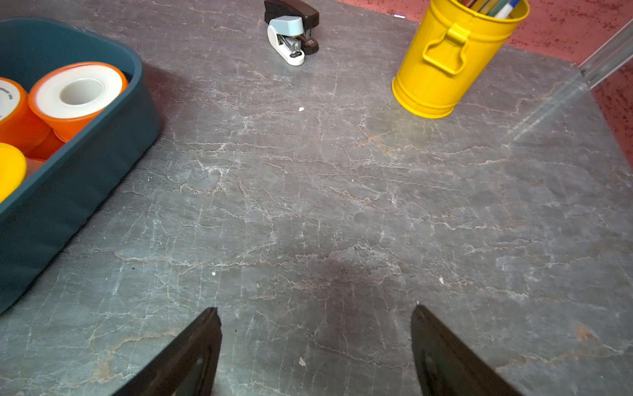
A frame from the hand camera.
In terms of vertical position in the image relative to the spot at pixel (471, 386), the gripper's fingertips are further up.
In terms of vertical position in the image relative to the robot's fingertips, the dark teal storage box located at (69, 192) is further up.
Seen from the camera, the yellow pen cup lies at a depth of 24.0 centimetres.
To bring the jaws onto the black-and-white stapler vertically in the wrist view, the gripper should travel 13.0 centimetres up.
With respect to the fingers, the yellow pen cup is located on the right.
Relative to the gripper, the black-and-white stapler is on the left.
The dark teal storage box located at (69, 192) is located 20.0 centimetres from the end effector's fingertips.
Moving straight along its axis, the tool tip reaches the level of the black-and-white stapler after 30.3 centimetres.
